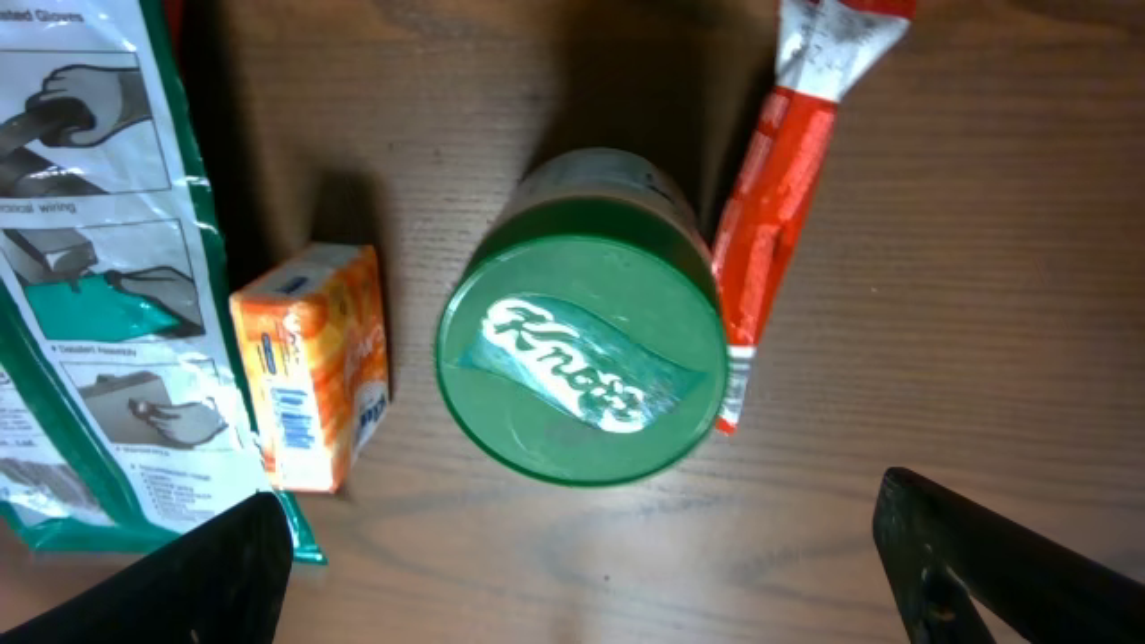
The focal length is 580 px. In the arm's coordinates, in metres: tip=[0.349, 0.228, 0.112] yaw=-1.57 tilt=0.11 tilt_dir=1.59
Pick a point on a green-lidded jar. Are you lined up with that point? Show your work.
Green-lidded jar: at (582, 346)
Spot straight below the gripper: (587, 403)
Offset right in the image: about -0.002 m
Offset up in the image: about 0.015 m
Image right, in the arm's axes = (cos(yaw), sin(yaw)) = (cos(-1.57), sin(-1.57)) = (0.001, -1.000)
Image up, in the arm's axes = (-sin(yaw), cos(yaw)) = (1.000, 0.001)
Move = offset right * image right + offset up * image up = -0.002 * (0.001, -1.000) + 0.015 * (1.000, 0.001) = (0.015, 0.002) m
Target = tip + move = (0.349, 0.228) + (0.015, 0.002) = (0.364, 0.230) m
Distance to move = sqrt(0.015^2 + 0.002^2) = 0.015 m
Lined up (within 0.02 m)? 0.015 < 0.02, so yes
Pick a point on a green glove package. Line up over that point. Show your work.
Green glove package: at (129, 439)
Spot straight below the gripper: (587, 403)
Offset right in the image: about -0.172 m
Offset up in the image: about -0.057 m
Image right, in the arm's axes = (cos(yaw), sin(yaw)) = (cos(-1.57), sin(-1.57)) = (0.001, -1.000)
Image up, in the arm's axes = (-sin(yaw), cos(yaw)) = (1.000, 0.001)
Move = offset right * image right + offset up * image up = -0.172 * (0.001, -1.000) + (-0.057) * (1.000, 0.001) = (-0.057, 0.172) m
Target = tip + move = (0.349, 0.228) + (-0.057, 0.172) = (0.292, 0.400) m
Distance to move = sqrt((-0.057)^2 + 0.172^2) = 0.181 m
Lined up before the move (within 0.02 m)? 0.181 >= 0.02, so no
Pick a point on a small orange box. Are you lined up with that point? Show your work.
Small orange box: at (308, 310)
Spot straight below the gripper: (587, 403)
Offset right in the image: about -0.087 m
Offset up in the image: about 0.002 m
Image right, in the arm's axes = (cos(yaw), sin(yaw)) = (cos(-1.57), sin(-1.57)) = (0.001, -1.000)
Image up, in the arm's axes = (-sin(yaw), cos(yaw)) = (1.000, 0.001)
Move = offset right * image right + offset up * image up = -0.087 * (0.001, -1.000) + 0.002 * (1.000, 0.001) = (0.002, 0.087) m
Target = tip + move = (0.349, 0.228) + (0.002, 0.087) = (0.351, 0.315) m
Distance to move = sqrt(0.002^2 + 0.087^2) = 0.087 m
Lined up (within 0.02 m)? 0.087 >= 0.02, so no
